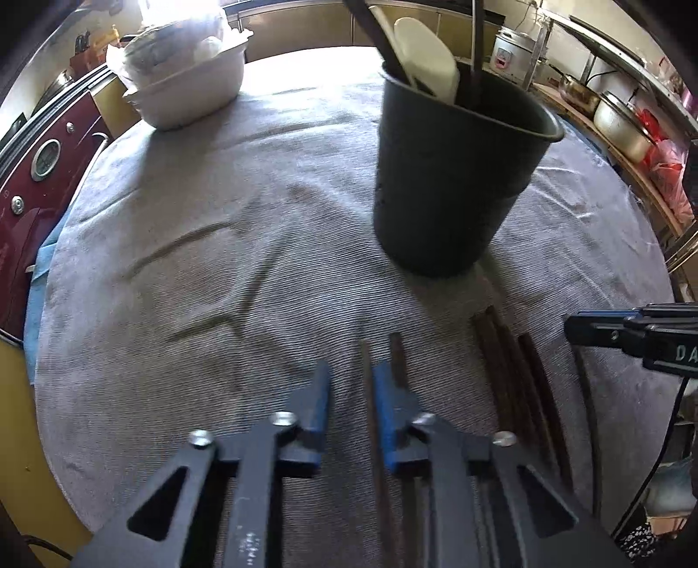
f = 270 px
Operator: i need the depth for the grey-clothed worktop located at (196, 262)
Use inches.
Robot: ~6.1 inches
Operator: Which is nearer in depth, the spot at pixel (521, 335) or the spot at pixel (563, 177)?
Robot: the spot at pixel (521, 335)
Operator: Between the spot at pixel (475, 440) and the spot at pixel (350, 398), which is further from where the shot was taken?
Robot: the spot at pixel (350, 398)
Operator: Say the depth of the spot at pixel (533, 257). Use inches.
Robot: ~6.3 inches
